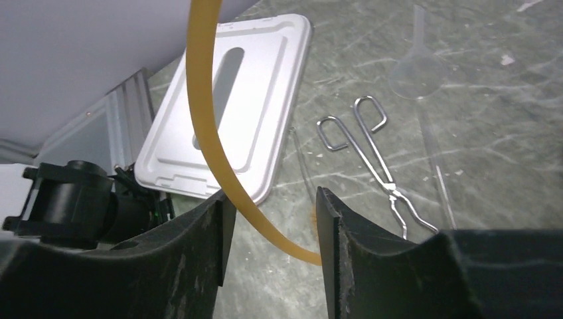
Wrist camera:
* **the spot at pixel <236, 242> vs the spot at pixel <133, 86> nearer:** the spot at pixel <236, 242>
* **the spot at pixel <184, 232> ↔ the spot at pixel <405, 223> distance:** 24.8 cm
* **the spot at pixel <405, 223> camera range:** 28.2 cm
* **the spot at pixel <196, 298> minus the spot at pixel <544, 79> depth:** -19.4 cm
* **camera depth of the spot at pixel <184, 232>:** 8.8 cm
